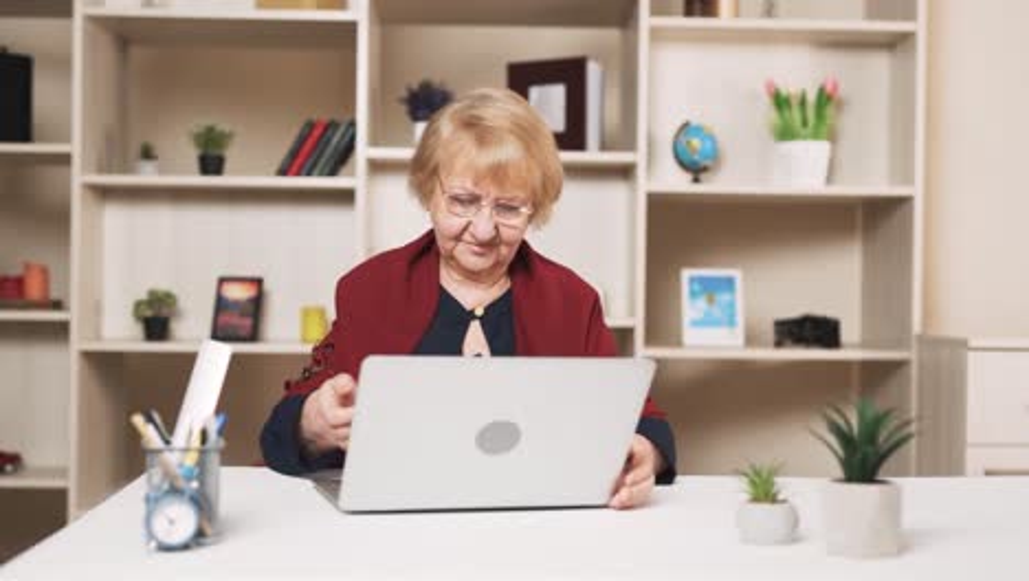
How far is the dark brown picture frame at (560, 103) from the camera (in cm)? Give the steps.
Opposite edges: (507, 85), (602, 85)
Physical size ~ 24.7 cm
Size in the image = 602 - 507 = 95 px
Focal length ~ 1380 px
Distance = focal length * physical size / size in the image = 1380 * 24.7 / 95 = 358.8 cm
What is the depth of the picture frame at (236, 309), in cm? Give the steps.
Opposite edges: (236, 275), (236, 341)
Physical size ~ 17.4 cm
Size in the image = 341 - 275 = 66 px
Distance = focal length * physical size / size in the image = 1380 * 17.4 / 66 = 363.8 cm
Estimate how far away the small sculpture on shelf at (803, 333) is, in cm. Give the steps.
Opposite edges: (773, 330), (840, 331)
Physical size ~ 17.8 cm
Size in the image = sqrt((840 - 773)**2 + (331 - 330)**2) = 67 px
Distance = focal length * physical size / size in the image = 1380 * 17.8 / 67 = 366.6 cm
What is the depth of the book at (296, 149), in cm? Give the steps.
Opposite edges: (311, 118), (279, 176)
Physical size ~ 17.2 cm
Size in the image = sqrt((311 - 279)**2 + (176 - 118)**2) = 66 px
Distance = focal length * physical size / size in the image = 1380 * 17.2 / 66 = 359.6 cm
